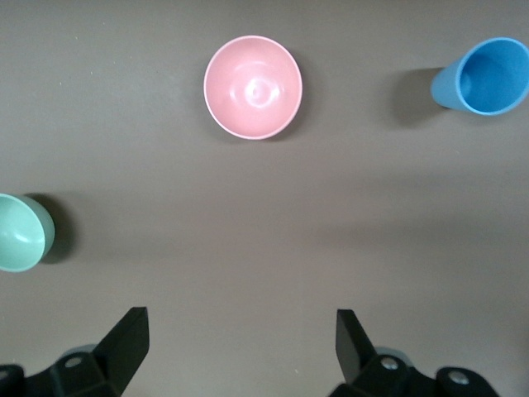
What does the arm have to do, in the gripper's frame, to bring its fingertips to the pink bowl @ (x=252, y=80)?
Left by 0.7 cm / up by 19.9 cm / forward by 33.5 cm.
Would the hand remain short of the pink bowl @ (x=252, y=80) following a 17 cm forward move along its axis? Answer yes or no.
Yes.
